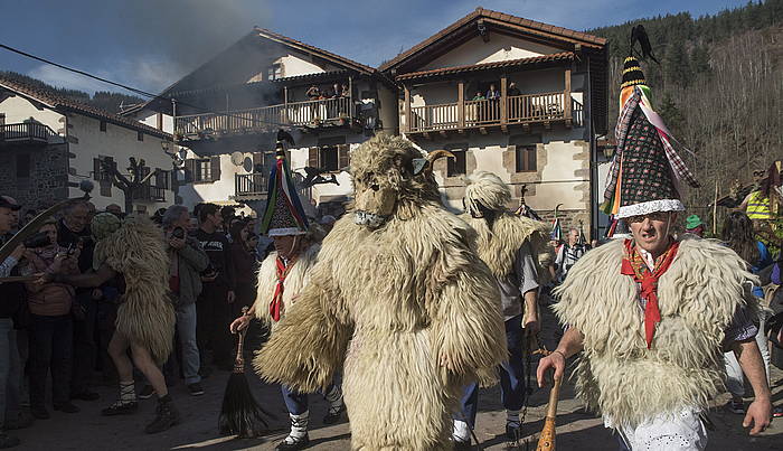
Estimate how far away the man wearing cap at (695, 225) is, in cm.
628.5
